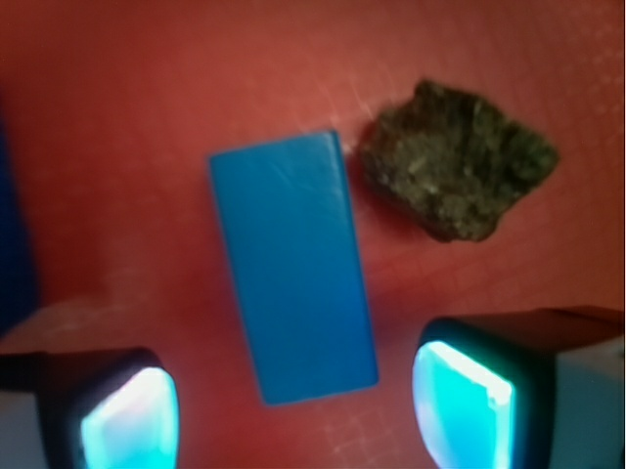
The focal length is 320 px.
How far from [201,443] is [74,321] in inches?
1.95

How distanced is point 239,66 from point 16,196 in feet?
0.228

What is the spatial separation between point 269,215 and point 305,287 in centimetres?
1.8

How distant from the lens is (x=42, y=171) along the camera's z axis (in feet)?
0.266

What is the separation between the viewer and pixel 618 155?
0.273ft

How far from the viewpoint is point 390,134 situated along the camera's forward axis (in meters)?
0.066

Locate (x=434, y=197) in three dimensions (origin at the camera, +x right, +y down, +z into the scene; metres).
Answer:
(0.027, -0.008, 0.062)

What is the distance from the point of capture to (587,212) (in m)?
0.085

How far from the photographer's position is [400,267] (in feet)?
0.280

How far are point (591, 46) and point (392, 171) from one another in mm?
80

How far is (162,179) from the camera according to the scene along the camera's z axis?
3.23 inches

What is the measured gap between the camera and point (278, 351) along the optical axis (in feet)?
0.236

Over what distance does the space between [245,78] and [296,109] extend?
0.015 metres

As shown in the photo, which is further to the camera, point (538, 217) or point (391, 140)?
point (538, 217)

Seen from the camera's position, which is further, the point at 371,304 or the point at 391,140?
the point at 371,304

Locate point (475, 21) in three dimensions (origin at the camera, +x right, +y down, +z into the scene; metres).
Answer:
(0.047, -0.057, 0.079)

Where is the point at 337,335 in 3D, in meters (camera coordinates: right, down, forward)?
(0.009, 0.021, 0.071)

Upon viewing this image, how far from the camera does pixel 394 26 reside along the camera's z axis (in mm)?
79

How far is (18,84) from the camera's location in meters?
0.079

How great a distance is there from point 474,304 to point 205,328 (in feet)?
0.241
